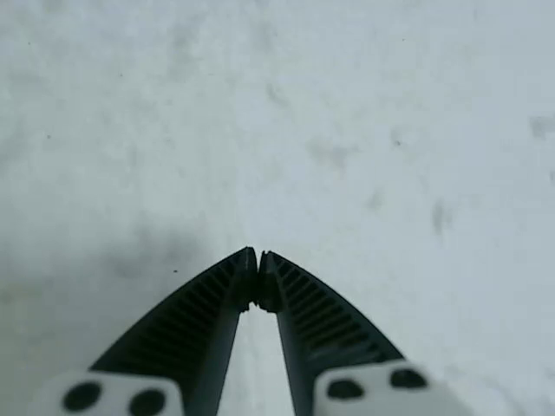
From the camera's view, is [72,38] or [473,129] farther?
[473,129]

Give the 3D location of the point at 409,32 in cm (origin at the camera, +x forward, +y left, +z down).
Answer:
(17.3, -6.0, -7.4)

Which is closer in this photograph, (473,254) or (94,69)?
(94,69)

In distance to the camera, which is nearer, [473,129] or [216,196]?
[216,196]

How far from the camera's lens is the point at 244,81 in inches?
5.72

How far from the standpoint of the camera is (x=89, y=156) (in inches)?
4.93

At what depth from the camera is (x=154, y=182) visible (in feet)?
0.427

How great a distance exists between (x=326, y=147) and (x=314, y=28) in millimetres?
49

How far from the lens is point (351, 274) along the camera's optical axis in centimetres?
14.8

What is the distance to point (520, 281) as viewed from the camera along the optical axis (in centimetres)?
17.2

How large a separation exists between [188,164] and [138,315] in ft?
0.168

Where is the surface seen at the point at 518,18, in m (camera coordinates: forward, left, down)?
(0.197, -0.123, -0.092)

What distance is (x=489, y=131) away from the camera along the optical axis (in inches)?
7.06

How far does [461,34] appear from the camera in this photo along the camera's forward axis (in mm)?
183

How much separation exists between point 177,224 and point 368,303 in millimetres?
76

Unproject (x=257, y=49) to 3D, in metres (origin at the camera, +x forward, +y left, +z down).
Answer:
(0.149, 0.006, -0.057)

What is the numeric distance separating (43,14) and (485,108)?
18.0cm

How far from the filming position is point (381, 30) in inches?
6.64

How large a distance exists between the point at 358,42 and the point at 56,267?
139mm

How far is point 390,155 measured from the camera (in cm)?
16.1

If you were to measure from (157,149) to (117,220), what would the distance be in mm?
27
